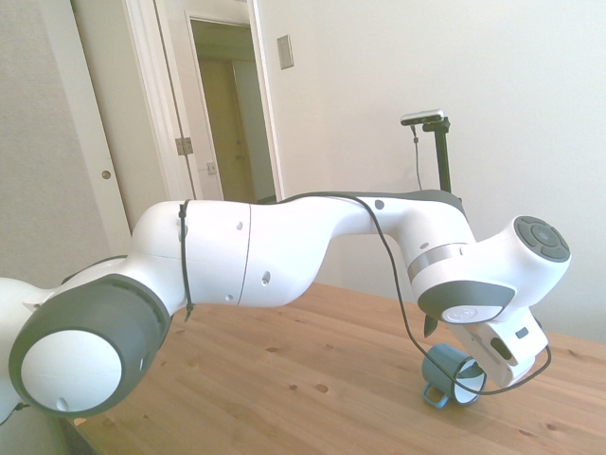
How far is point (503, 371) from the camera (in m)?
0.54
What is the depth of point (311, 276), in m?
0.38
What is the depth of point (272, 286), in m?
0.36
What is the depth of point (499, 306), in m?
0.42
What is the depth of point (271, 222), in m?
0.36
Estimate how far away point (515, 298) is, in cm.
42.9
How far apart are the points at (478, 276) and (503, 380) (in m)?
0.23
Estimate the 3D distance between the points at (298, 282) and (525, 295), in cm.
27.5
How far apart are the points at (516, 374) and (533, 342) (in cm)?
5.0
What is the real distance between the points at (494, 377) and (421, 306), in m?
0.22
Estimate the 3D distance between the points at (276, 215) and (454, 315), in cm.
24.2
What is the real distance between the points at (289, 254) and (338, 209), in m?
0.11
